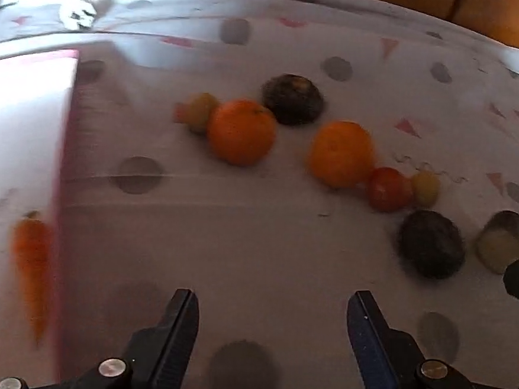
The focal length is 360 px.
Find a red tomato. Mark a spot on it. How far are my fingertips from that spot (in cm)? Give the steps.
Where the fingertips would meet: at (271, 295), depth ≈ 13.1 cm
Red tomato: at (387, 188), depth ≈ 20.8 cm
Forward = object depth - fingertip depth = 20.8 - 13.1 = 7.7 cm
Right of the fingertips ≈ 6.9 cm
Down from the fingertips ≈ -4.3 cm
Total distance = √(forward² + right² + down²) = √(7.7² + 6.9² + (-4.3)²) = 11.2 cm
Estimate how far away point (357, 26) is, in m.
0.392
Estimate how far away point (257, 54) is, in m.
0.306
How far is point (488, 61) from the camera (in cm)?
38.0
